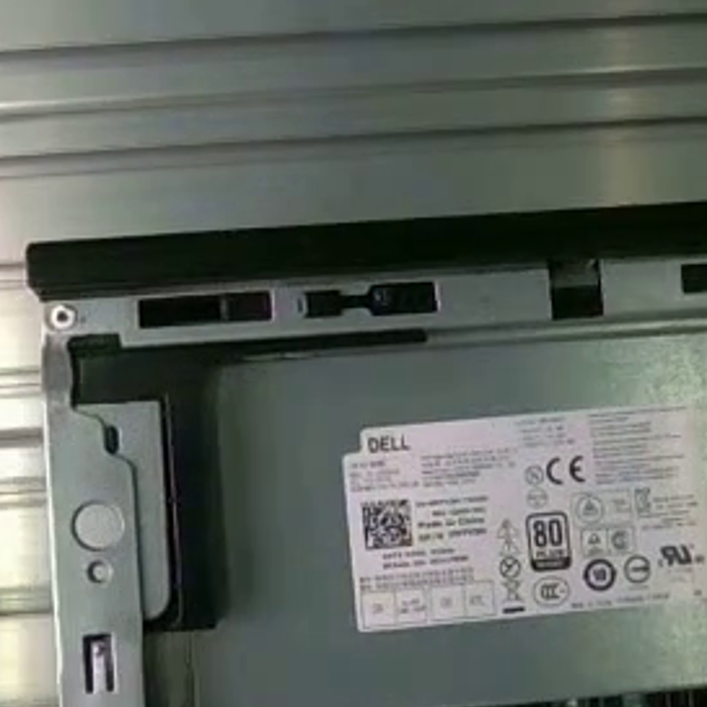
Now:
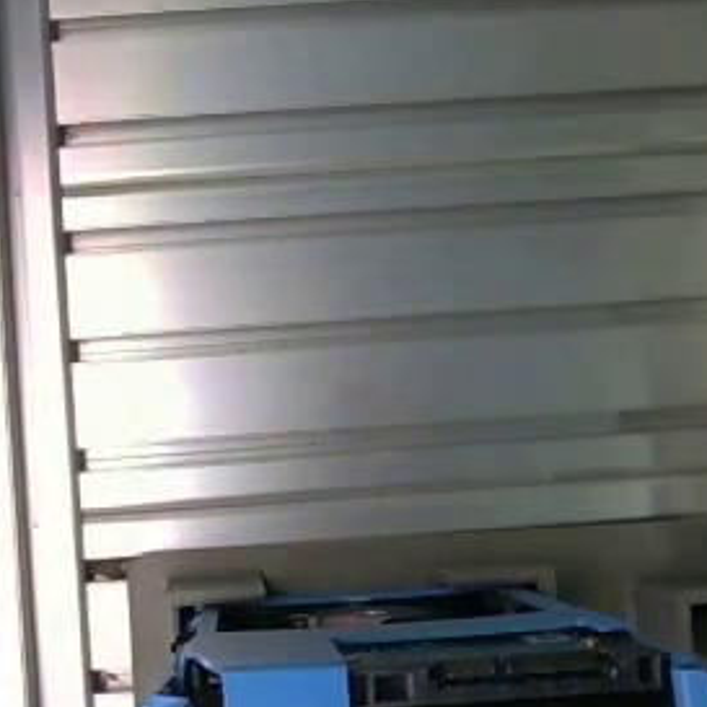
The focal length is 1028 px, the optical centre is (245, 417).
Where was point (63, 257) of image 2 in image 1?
out of view
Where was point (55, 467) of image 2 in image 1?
out of view
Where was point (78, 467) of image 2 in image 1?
out of view
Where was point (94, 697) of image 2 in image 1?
out of view
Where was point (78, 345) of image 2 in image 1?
out of view
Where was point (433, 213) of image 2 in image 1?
out of view
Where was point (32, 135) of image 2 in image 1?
out of view
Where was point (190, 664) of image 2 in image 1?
out of view
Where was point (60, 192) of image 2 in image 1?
out of view
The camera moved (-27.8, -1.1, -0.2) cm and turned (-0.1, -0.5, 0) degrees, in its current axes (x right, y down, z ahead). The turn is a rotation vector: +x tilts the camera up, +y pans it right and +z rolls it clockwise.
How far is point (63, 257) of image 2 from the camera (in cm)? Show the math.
Match in image 1: out of view, so can't triangulate
Depth ~ 37.6 cm
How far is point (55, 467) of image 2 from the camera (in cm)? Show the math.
Match in image 1: out of view, so can't triangulate
Depth ~ 36.9 cm
